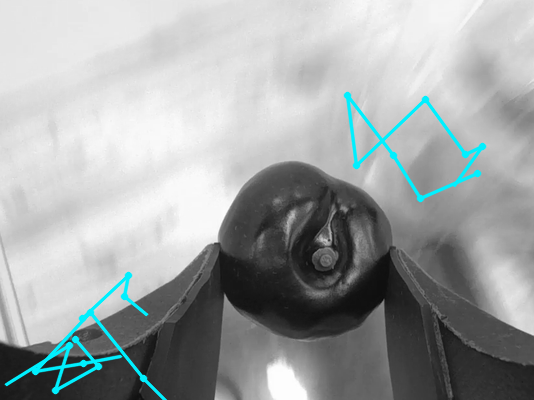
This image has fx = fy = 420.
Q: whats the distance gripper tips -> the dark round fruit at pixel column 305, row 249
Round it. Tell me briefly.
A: My estimate: 1 cm.
